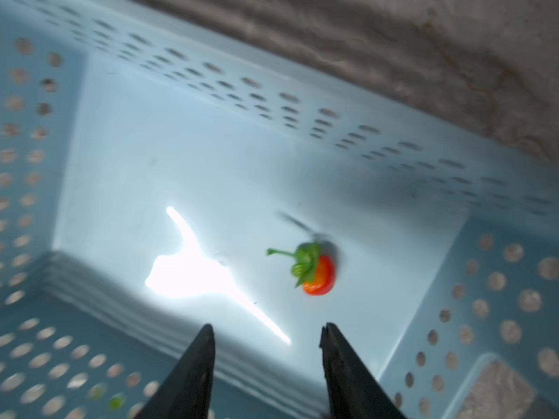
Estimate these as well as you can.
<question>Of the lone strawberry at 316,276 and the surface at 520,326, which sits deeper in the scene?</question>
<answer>the lone strawberry at 316,276</answer>
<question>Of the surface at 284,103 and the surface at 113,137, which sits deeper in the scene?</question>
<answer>the surface at 113,137</answer>
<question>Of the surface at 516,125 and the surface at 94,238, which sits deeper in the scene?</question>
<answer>the surface at 94,238</answer>
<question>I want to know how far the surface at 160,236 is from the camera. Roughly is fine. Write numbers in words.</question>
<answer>one hundred seventy-two millimetres</answer>
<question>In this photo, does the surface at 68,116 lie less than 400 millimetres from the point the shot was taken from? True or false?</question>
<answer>true</answer>
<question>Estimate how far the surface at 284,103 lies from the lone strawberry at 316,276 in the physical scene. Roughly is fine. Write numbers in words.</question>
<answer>ninety-eight millimetres</answer>
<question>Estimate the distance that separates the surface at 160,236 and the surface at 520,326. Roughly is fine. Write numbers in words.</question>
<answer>two hundred five millimetres</answer>
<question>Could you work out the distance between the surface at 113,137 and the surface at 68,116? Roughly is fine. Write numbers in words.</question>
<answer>thirty-two millimetres</answer>
